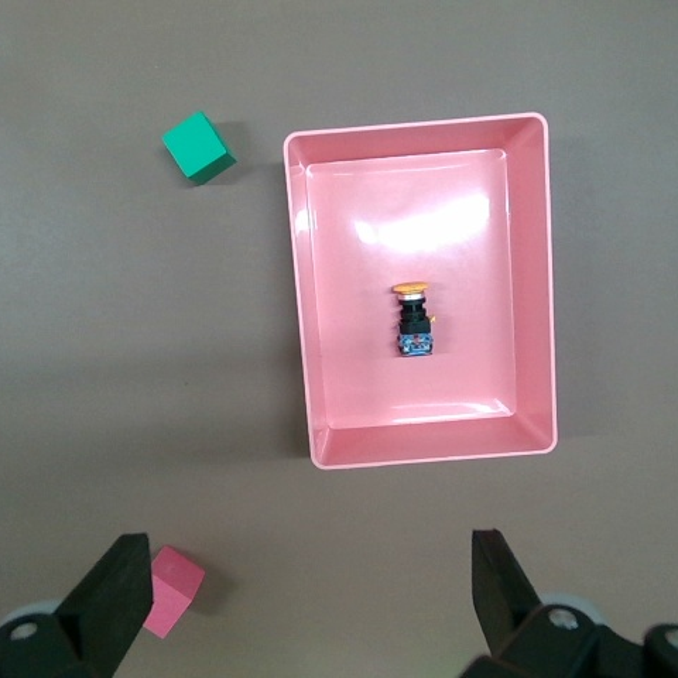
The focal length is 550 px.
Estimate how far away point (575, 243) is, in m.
0.596
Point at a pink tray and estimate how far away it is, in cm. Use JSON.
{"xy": [439, 204], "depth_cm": 59.1}
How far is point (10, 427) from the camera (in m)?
0.638
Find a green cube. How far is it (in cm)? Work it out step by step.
Position in the image: (195, 144)
Edges: (181, 123), (215, 176)
Span in pixels = √((215 − 181)² + (176 − 123)²) = 63 px
Physical span ≈ 6.1 cm
Depth = focal length × physical span / span in pixels = 550 × 6.1 / 63 = 53.3 cm
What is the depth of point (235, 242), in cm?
60.4
